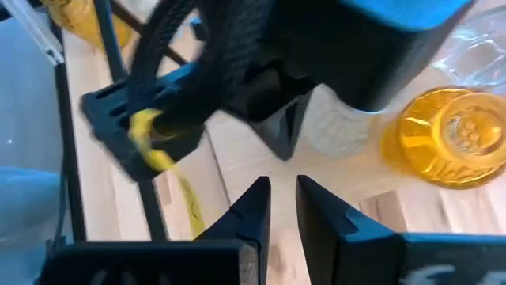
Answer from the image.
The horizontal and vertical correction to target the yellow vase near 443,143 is 103 millimetres right and 0 millimetres up.
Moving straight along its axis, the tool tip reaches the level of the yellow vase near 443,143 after 51 millimetres.
